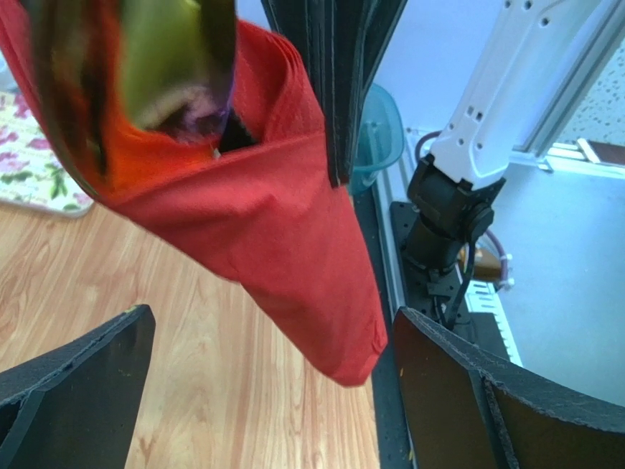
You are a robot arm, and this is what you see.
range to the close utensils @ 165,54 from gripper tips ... 91 mm.
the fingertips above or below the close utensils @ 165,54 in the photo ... Below.
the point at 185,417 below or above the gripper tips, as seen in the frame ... Below.
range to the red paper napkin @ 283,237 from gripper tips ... 42 mm.
